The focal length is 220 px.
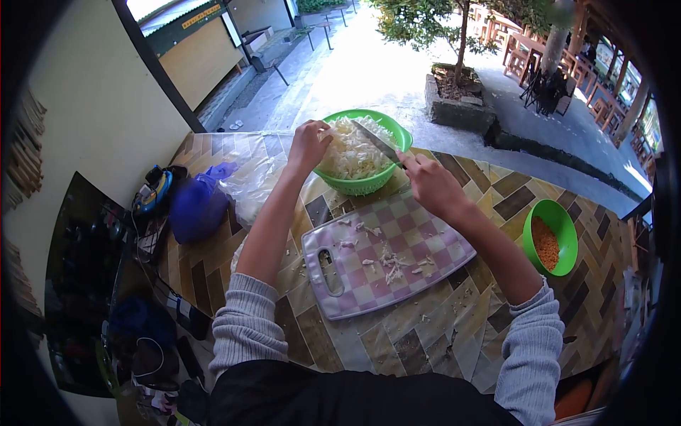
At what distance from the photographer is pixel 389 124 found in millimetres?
488

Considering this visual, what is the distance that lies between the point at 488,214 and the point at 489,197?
0.052 m

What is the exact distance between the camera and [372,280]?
1.377ft

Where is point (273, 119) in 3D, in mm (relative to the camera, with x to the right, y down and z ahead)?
(-1067, -1441, 3297)

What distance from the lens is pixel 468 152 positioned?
1.741m

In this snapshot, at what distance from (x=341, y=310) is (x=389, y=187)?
308mm

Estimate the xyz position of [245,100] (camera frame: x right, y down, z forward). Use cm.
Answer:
(-233.4, -267.6, 465.1)

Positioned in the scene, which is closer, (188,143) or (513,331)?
(513,331)

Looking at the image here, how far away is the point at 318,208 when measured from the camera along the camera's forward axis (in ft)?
1.748

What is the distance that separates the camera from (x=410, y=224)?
0.465 metres

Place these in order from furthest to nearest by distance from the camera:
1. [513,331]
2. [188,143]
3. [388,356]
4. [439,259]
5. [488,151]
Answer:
[488,151] > [188,143] > [439,259] > [388,356] > [513,331]

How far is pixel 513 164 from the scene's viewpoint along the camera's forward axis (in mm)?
1509

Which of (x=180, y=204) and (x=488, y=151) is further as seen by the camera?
(x=488, y=151)

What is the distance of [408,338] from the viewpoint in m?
0.359

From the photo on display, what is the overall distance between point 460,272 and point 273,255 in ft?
1.244

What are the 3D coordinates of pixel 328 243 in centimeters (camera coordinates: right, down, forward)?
(-2.1, 8.0, 47.2)

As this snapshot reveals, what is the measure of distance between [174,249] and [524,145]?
10.116ft

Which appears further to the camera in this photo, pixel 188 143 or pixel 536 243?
pixel 188 143

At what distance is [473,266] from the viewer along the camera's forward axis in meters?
0.405

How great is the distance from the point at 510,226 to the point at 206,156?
1.029m

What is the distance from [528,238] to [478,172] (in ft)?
0.784

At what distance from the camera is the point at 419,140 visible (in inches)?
75.29

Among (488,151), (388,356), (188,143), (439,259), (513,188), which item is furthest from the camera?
(488,151)
